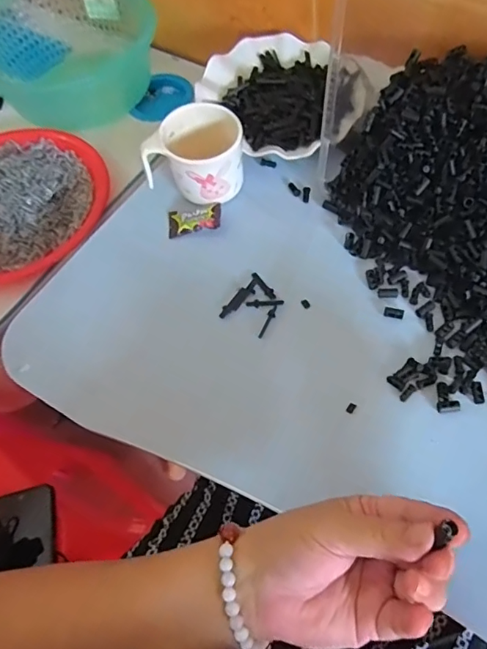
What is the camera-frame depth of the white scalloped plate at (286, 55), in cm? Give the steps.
Edge pixels: (195, 97), (376, 97)
Physical size parallel to the image plane ≈ 20.3 cm
Size in the image = 376 - 195 = 181 px
Focal length ≈ 500 px
Distance = focal length × physical size / size in the image = 500 × 20.3 / 181 = 56.1 cm
